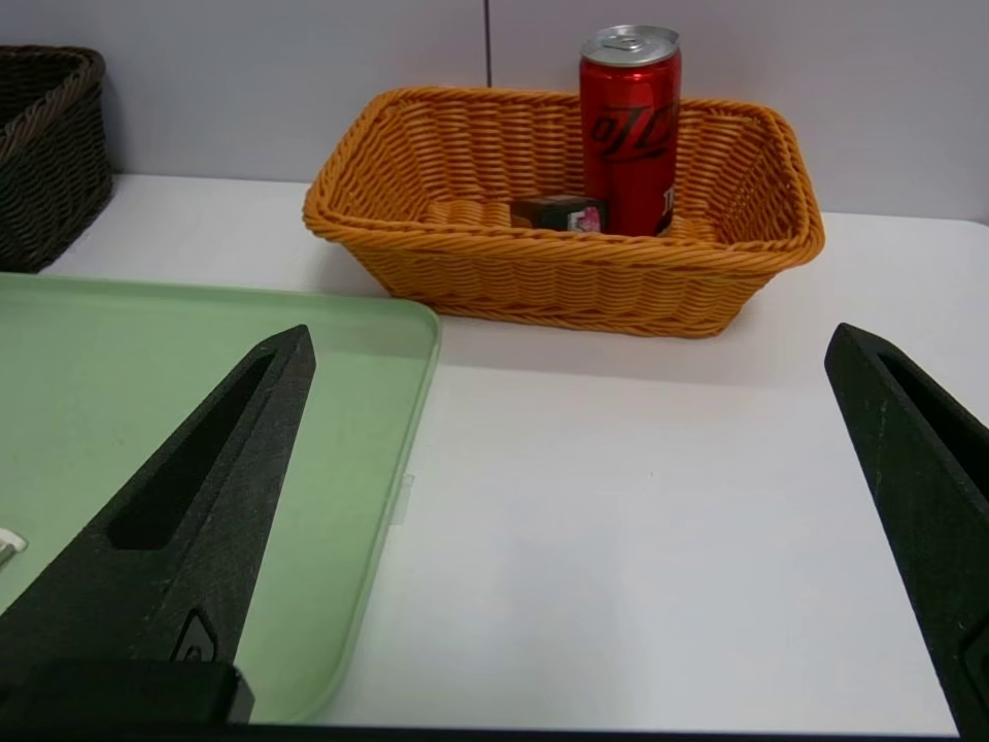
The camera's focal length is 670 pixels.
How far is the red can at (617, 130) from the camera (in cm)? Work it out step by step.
True size ≈ 5.3 cm
Endpoints: (583, 130), (677, 130)
Size in pixels = 677 - 583 = 94 px
Depth = focal length * true size / size in pixels = 670 * 5.3 / 94 = 37.8 cm
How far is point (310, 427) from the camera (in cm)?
37.7
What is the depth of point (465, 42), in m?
0.474
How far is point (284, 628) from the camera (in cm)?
29.3
